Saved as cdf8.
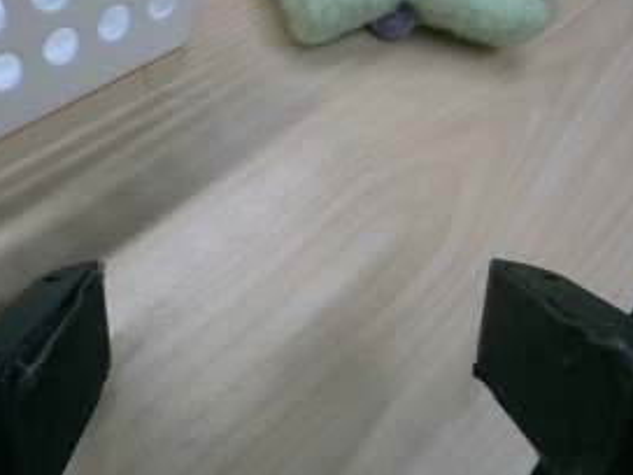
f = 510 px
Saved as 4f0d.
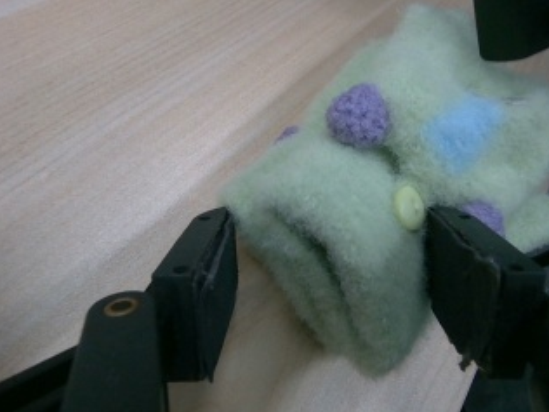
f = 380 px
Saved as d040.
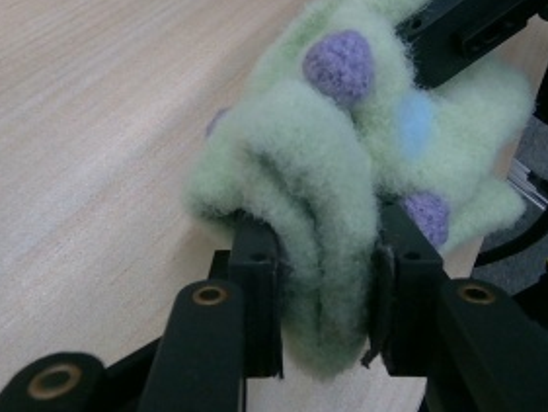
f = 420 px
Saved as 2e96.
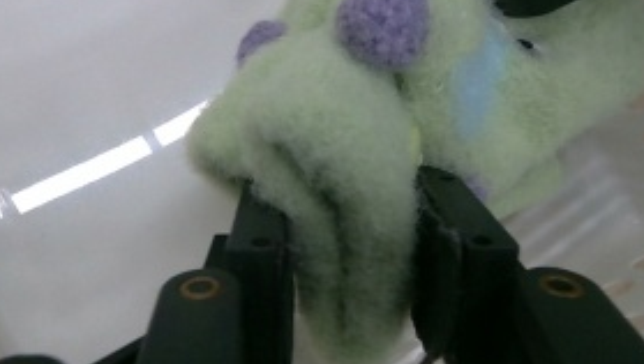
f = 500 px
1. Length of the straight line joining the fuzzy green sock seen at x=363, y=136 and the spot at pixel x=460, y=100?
about 24 mm
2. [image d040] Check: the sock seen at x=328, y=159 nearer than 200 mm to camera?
yes
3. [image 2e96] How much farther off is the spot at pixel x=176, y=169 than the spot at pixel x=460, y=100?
about 51 mm
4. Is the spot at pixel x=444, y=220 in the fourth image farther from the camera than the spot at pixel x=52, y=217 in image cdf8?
no
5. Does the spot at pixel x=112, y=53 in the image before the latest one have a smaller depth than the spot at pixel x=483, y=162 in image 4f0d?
no
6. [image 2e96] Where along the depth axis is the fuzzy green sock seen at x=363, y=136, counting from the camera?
about 78 mm
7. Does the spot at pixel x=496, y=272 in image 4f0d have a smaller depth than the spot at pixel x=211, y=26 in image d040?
yes
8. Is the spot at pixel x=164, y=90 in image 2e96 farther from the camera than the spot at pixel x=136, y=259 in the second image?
yes
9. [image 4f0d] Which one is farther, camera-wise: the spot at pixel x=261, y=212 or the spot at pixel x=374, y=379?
the spot at pixel x=374, y=379
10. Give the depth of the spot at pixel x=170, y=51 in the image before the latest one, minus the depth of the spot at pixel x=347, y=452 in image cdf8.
33 mm
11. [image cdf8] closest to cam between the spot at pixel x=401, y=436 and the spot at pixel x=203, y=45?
the spot at pixel x=401, y=436
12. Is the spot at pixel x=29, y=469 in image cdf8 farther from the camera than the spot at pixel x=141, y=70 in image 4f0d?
no
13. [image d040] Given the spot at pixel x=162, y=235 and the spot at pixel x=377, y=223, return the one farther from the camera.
the spot at pixel x=162, y=235
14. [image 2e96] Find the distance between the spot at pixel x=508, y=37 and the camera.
about 97 mm
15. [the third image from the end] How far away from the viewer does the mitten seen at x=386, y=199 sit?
about 92 mm
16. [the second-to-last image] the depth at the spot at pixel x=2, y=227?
about 105 mm
